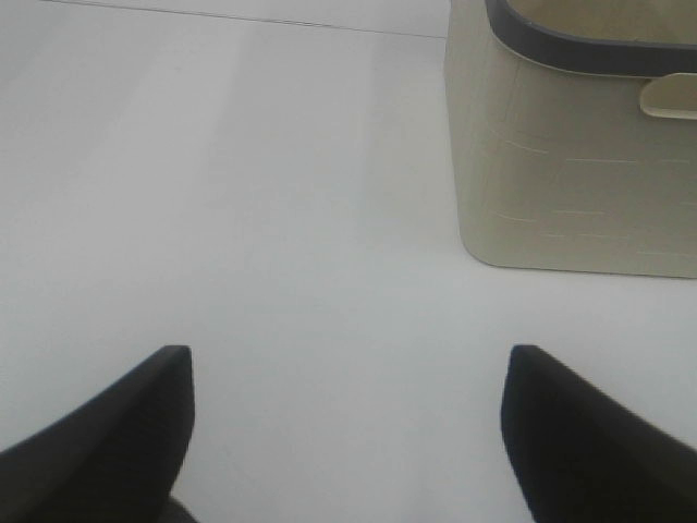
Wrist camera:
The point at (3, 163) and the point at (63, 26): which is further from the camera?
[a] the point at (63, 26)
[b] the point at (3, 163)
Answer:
[a]
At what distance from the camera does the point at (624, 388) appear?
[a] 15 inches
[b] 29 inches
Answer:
[a]
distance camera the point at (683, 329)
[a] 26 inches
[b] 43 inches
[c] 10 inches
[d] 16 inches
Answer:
[d]
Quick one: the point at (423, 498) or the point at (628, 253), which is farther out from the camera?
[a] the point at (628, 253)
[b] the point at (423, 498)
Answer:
[a]
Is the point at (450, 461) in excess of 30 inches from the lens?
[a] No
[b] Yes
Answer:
[a]
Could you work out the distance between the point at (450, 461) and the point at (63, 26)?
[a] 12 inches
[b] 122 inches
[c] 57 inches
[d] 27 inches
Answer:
[d]
